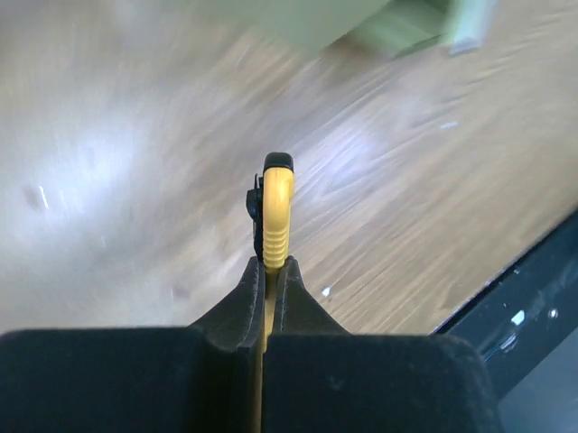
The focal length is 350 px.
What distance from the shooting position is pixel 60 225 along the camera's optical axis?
0.781 feet

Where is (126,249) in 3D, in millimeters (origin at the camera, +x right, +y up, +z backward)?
(-118, -21, -253)

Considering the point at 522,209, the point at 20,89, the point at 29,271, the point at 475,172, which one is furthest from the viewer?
the point at 522,209

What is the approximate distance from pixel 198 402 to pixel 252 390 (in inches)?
0.77

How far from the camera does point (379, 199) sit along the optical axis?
304 millimetres

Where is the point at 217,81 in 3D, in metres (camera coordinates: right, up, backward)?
(-0.053, 0.099, -0.249)

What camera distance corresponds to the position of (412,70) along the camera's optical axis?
0.952ft

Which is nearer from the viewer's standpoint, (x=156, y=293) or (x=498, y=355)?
(x=156, y=293)

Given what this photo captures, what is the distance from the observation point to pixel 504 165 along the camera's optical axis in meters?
0.335

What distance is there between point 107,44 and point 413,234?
0.279m

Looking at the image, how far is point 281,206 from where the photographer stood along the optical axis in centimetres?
11.8

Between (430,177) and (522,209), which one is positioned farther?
(522,209)

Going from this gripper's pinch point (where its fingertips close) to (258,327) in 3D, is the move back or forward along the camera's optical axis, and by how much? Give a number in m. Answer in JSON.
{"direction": "back", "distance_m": 0.072}

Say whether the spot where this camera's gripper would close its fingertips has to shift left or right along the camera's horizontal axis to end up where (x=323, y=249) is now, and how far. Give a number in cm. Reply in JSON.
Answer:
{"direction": "right", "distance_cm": 3.4}

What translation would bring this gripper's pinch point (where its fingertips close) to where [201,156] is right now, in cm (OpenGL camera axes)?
(-5.8, 6.5, -10.7)

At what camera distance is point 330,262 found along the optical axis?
0.989ft

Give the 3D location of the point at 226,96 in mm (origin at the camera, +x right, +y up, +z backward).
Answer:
(-47, 90, -253)

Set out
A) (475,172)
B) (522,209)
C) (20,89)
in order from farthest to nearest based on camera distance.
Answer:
1. (522,209)
2. (475,172)
3. (20,89)

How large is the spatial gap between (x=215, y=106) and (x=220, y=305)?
193mm

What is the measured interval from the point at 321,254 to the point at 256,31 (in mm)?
178

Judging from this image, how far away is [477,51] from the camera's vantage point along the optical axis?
0.304 m

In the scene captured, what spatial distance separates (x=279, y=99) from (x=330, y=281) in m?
0.155

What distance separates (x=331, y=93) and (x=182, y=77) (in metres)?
0.111

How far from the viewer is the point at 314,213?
289 millimetres

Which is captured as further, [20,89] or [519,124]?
[519,124]

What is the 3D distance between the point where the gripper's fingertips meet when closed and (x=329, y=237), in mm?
152

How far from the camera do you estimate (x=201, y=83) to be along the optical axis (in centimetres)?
24.7
